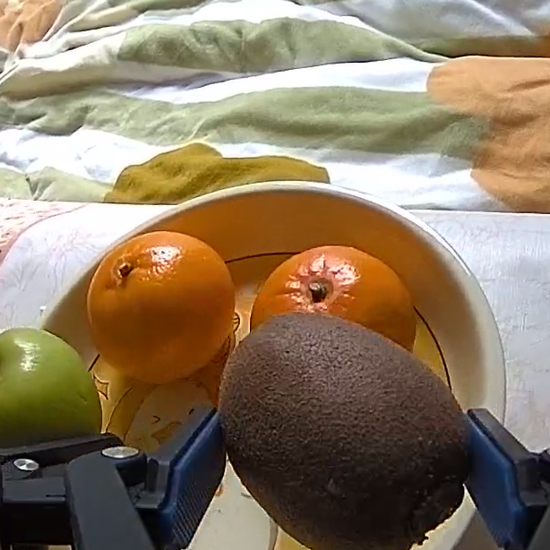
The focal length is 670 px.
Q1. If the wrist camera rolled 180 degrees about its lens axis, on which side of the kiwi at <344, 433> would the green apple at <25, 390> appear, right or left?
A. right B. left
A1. A

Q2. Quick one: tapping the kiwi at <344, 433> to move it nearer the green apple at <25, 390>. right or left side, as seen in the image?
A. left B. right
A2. B

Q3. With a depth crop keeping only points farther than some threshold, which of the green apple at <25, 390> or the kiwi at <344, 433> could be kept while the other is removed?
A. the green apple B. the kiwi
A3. A

